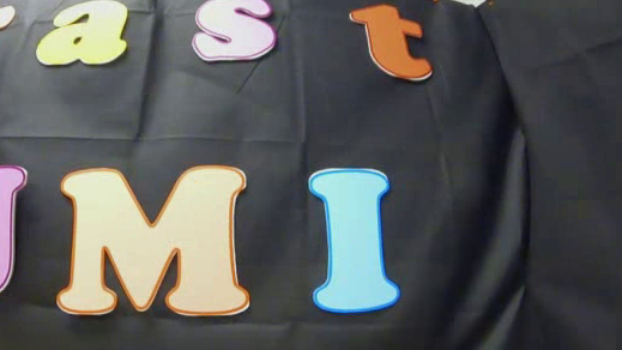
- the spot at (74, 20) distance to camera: 803 mm
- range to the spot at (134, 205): 646 mm
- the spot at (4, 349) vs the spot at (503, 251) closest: The spot at (4, 349)
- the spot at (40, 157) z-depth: 650 mm
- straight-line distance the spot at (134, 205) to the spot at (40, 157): 258 mm
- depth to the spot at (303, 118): 838 mm
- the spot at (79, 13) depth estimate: 813 mm
